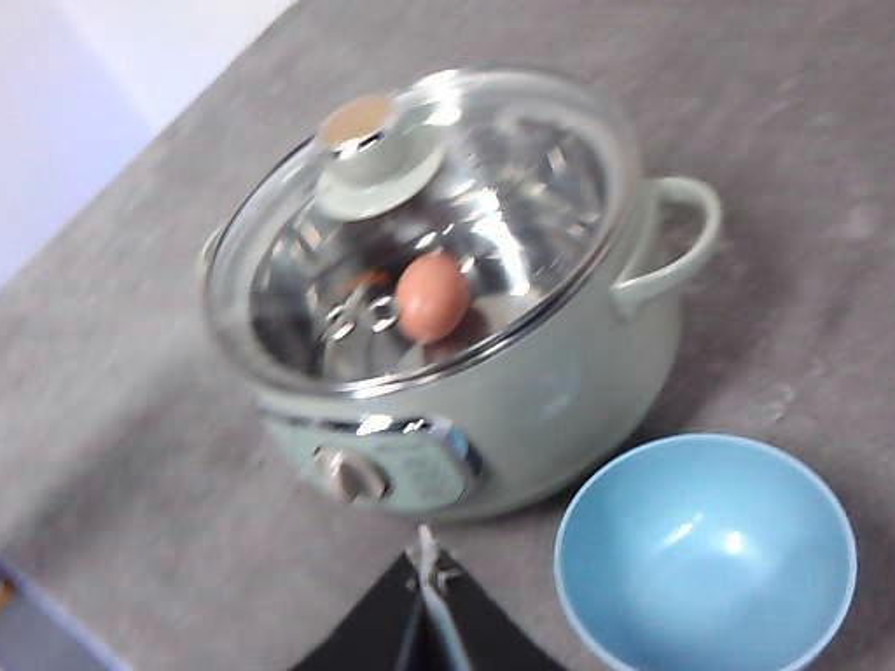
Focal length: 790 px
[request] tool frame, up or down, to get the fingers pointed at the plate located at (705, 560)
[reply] down
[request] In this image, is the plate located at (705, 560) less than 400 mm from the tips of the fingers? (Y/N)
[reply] Y
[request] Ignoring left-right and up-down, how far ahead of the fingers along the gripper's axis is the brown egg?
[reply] 325 mm
